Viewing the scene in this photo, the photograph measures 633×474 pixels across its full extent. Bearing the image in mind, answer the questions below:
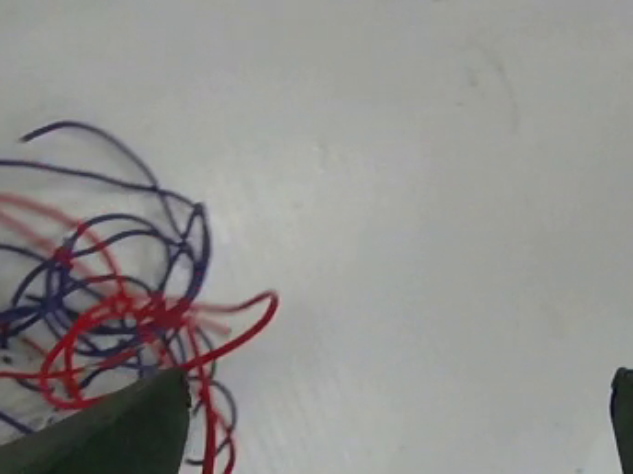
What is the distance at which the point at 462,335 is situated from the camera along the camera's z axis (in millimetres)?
303

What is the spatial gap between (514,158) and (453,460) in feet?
0.443

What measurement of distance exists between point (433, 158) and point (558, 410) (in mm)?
133

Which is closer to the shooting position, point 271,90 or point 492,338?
point 271,90

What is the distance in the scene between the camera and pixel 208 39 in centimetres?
26.3

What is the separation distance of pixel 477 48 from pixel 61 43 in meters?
0.164

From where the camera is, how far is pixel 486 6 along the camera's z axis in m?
0.313

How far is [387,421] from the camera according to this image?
28.7 centimetres

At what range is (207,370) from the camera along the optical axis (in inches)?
10.15

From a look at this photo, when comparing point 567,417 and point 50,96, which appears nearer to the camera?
point 50,96

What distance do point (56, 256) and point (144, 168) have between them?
0.040 m

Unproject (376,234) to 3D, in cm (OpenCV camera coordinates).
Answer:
(2.4, -0.1, 28.8)

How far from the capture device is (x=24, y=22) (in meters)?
0.240

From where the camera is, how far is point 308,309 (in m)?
0.275

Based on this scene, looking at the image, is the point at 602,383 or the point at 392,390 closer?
the point at 392,390

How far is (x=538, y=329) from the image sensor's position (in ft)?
1.048

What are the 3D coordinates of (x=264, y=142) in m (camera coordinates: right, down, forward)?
(-0.018, -0.034, 0.270)

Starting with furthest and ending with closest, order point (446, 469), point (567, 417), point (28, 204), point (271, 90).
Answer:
point (567, 417), point (446, 469), point (271, 90), point (28, 204)

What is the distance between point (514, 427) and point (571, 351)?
4.7 cm

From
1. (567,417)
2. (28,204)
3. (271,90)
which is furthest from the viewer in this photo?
(567,417)

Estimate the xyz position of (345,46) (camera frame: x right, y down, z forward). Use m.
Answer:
(0.012, -0.073, 0.285)

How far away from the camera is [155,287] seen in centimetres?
25.2

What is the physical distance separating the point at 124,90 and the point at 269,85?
0.167 feet
